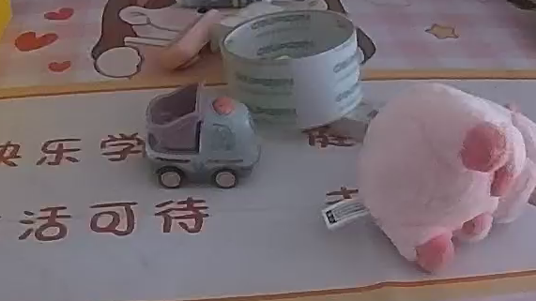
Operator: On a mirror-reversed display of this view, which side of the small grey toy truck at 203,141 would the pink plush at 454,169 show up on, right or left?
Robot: Left.
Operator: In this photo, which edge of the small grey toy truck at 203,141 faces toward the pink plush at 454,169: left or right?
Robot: Right.
